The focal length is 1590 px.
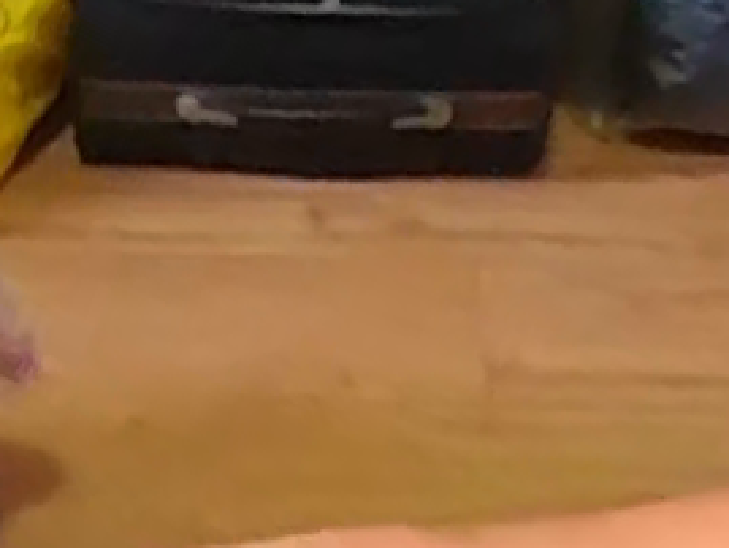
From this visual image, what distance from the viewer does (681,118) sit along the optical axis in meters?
1.516

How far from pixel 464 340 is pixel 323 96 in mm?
252

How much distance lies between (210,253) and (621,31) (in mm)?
421

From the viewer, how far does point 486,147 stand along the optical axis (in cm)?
143.5

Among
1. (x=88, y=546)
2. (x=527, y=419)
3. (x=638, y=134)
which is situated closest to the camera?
(x=88, y=546)

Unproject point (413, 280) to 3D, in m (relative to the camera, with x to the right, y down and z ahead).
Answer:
(0.041, 0.005, 1.360)

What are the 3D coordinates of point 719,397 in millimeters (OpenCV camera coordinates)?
(288, 99, 1304)

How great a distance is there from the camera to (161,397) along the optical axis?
4.008 ft

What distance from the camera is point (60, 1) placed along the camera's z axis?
1.360 meters

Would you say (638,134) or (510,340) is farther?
(638,134)

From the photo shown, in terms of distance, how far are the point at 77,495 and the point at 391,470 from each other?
23.7 cm

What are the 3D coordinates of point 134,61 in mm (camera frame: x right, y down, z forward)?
(-204, -188, 1389)

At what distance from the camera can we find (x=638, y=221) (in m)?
1.451

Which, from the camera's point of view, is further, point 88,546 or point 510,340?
point 510,340

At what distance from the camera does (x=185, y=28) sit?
1.360 m

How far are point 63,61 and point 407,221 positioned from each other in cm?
33.8

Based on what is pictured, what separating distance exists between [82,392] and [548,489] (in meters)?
0.360

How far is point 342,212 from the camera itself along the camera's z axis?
1393 mm

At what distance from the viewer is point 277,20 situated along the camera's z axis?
1.347 metres

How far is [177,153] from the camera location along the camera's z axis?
1.454 meters

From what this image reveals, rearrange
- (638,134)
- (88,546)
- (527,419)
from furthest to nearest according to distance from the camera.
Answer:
(638,134) → (527,419) → (88,546)

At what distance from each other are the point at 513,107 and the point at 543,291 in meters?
0.172
